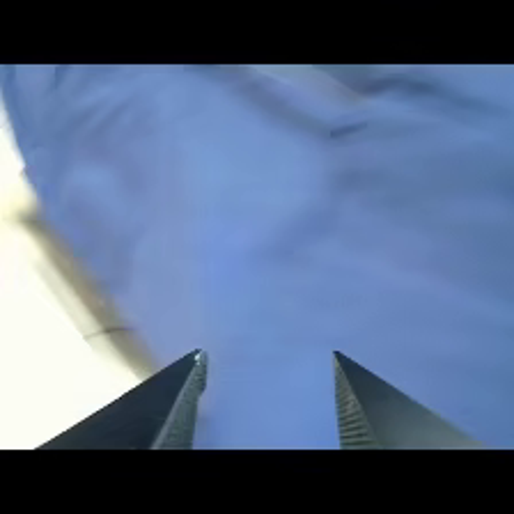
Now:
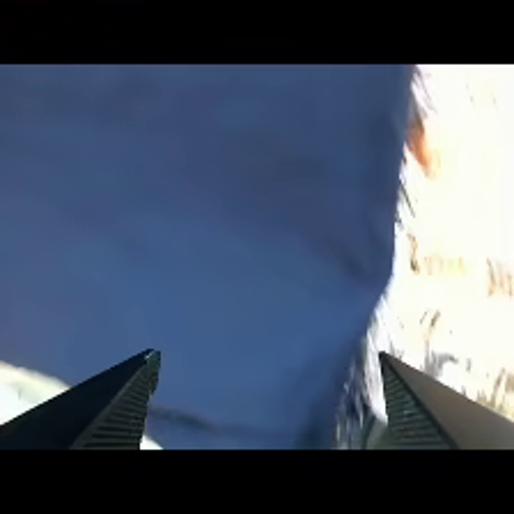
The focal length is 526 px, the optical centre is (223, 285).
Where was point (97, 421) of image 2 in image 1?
on the gripper
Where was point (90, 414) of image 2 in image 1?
on the gripper
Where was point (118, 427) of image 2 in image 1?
on the gripper
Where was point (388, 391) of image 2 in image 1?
on the gripper
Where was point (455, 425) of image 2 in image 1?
on the gripper
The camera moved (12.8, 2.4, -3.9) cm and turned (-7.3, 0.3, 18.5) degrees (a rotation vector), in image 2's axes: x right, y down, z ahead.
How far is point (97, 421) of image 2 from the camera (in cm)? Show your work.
In image 1: it moves with the camera, so can't triangulate
Depth: about 12.2 cm
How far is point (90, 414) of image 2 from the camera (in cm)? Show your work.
In image 1: it moves with the camera, so can't triangulate
Depth: about 12.0 cm
